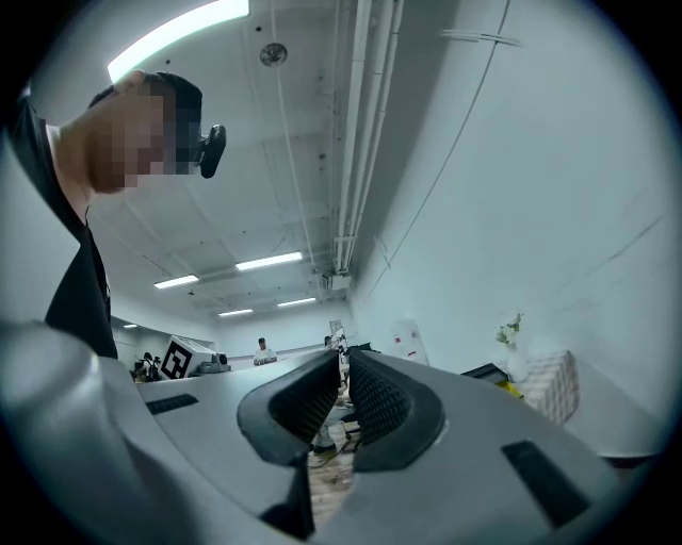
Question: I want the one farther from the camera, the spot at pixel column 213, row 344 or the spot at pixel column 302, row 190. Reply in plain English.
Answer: When the spot at pixel column 213, row 344 and the spot at pixel column 302, row 190 are compared by camera distance, the farther is the spot at pixel column 213, row 344.

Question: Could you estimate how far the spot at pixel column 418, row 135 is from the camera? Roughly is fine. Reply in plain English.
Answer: Seen from the camera, the spot at pixel column 418, row 135 lies at a depth of 4 feet.

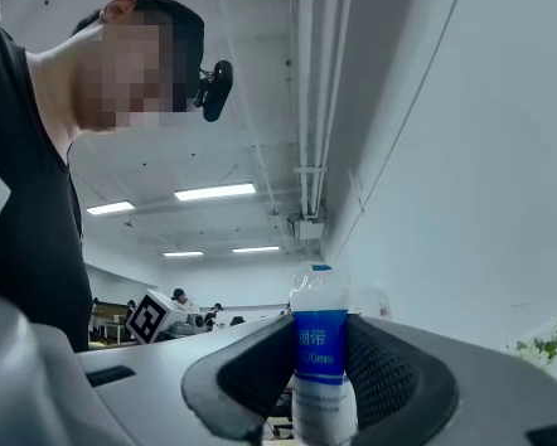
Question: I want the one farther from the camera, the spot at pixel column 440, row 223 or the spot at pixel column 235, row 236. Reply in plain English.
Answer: When the spot at pixel column 440, row 223 and the spot at pixel column 235, row 236 are compared by camera distance, the farther is the spot at pixel column 235, row 236.

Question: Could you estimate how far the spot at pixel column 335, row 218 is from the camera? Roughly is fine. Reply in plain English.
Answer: Seen from the camera, the spot at pixel column 335, row 218 lies at a depth of 11 feet.

